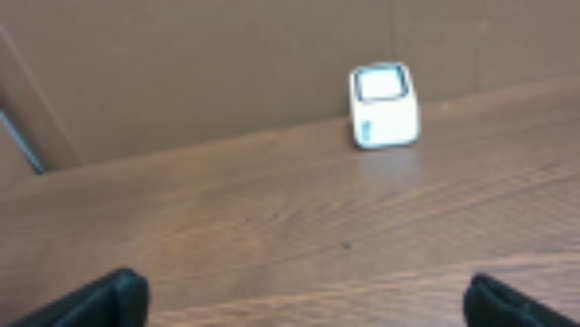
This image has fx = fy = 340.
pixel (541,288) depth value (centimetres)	25.3
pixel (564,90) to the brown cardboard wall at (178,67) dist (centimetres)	66.0
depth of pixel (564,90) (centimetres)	53.0
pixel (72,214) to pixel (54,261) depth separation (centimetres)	9.5
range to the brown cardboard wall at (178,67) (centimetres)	61.6
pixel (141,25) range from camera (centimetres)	58.4
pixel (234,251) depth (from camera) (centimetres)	37.0
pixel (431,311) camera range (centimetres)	25.8
